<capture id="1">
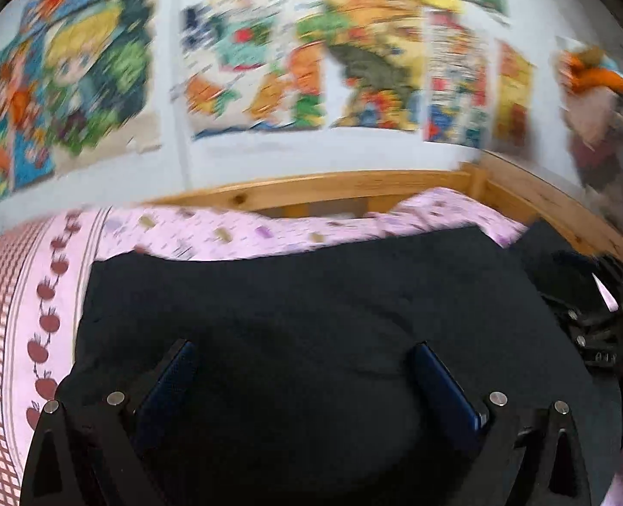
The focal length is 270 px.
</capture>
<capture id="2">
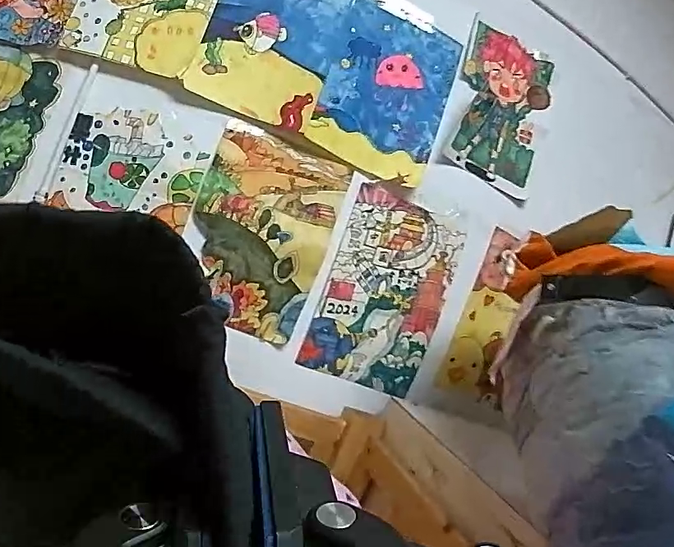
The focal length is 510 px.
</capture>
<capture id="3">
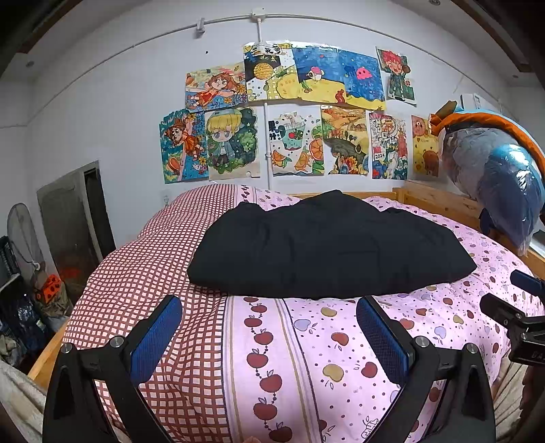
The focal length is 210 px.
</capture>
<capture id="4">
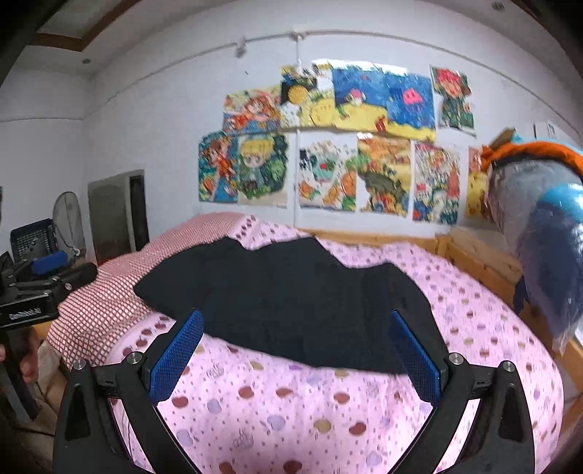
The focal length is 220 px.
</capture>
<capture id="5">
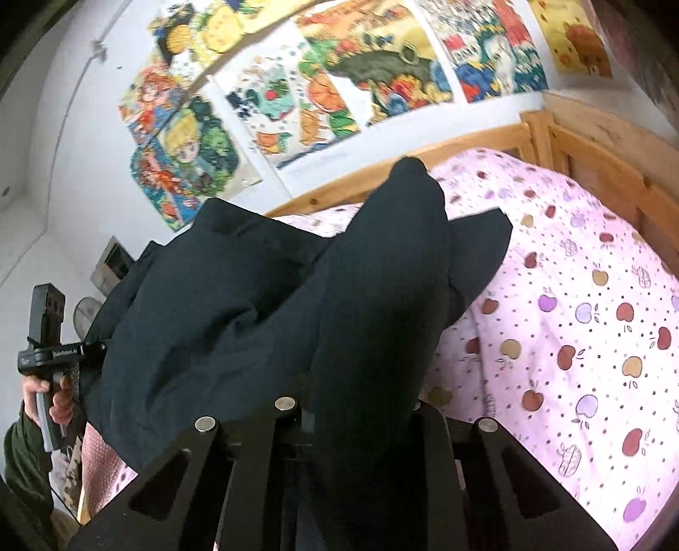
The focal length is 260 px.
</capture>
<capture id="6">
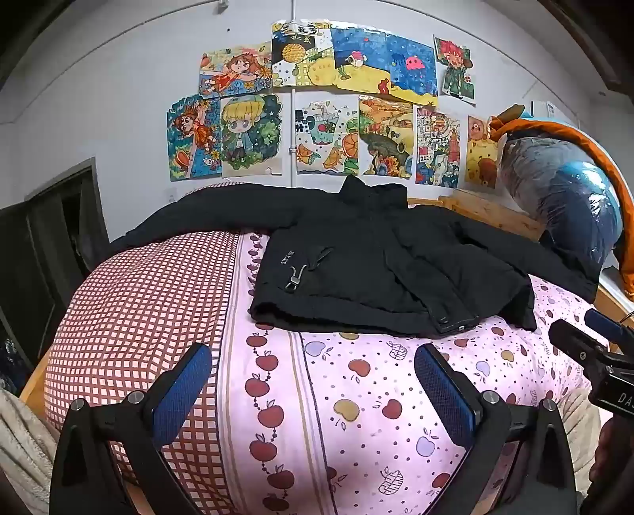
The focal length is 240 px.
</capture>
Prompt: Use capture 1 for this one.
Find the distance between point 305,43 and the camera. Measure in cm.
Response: 38.6

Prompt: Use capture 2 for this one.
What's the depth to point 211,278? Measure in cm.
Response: 88.9

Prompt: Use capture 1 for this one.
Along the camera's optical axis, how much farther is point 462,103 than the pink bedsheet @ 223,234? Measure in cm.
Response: 27.8

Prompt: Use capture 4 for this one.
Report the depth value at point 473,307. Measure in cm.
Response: 35.3

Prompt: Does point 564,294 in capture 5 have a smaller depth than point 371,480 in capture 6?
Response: No.

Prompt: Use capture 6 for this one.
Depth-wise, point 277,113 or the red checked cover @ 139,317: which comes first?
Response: red checked cover @ 139,317

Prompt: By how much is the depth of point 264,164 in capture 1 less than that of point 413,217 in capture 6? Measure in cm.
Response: 16.2

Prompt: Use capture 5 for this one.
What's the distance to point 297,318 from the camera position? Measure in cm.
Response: 14.0

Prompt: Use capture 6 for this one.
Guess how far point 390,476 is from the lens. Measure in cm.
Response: 12.0

